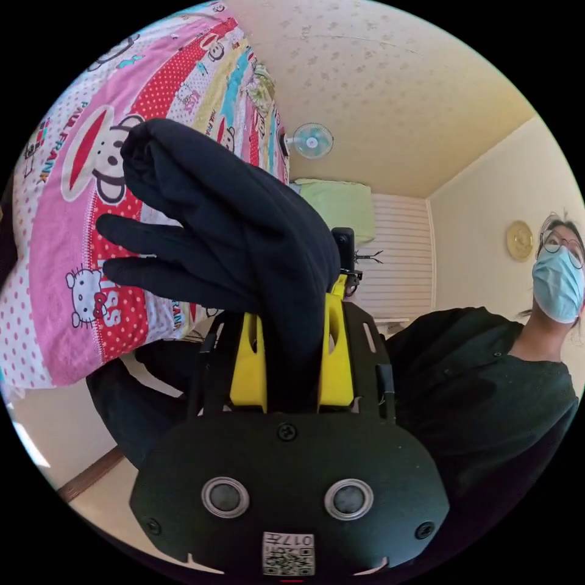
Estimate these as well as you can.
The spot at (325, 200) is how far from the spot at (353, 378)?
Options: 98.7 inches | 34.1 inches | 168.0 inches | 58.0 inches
98.7 inches
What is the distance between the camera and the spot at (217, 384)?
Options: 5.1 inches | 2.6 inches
2.6 inches
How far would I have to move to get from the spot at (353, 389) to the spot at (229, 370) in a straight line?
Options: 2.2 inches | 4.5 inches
2.2 inches
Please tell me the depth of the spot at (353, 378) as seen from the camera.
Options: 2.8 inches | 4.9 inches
2.8 inches
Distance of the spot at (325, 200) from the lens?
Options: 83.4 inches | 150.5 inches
83.4 inches
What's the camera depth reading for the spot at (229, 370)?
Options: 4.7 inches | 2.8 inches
2.8 inches
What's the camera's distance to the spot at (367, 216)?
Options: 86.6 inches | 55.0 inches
86.6 inches
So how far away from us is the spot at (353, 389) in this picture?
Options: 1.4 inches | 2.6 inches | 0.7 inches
2.6 inches
